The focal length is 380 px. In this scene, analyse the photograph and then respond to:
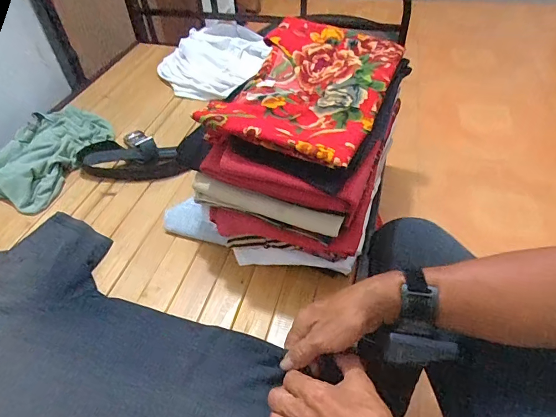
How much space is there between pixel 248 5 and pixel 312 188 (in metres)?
2.179

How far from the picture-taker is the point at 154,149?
0.774 m

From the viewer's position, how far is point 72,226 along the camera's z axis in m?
0.659

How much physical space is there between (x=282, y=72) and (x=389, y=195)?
2.693 feet

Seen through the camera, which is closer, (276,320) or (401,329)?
(401,329)

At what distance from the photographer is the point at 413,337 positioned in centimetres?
40.1

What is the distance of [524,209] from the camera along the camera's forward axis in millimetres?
1377

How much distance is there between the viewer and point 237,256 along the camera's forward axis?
0.589 m

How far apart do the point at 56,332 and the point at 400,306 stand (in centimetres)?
45.1

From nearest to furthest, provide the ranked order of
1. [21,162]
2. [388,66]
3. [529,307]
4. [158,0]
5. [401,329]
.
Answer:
[529,307] → [401,329] → [388,66] → [21,162] → [158,0]

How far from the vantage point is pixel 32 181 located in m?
0.703

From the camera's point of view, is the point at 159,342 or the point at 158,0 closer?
the point at 159,342

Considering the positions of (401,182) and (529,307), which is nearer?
(529,307)

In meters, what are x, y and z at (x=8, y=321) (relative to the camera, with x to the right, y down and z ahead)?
(-0.377, 0.159, 0.533)

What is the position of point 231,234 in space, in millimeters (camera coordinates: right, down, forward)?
(-68, 39, 562)

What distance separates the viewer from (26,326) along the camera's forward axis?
528mm

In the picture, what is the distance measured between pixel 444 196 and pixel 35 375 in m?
1.241

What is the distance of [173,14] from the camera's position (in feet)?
3.820

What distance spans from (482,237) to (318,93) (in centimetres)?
100.6

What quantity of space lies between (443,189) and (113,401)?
1.201 m

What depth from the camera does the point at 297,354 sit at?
43.0 centimetres

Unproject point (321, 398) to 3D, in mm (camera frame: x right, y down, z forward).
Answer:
(43, 191, 387)

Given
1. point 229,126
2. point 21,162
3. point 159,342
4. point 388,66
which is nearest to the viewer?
point 229,126
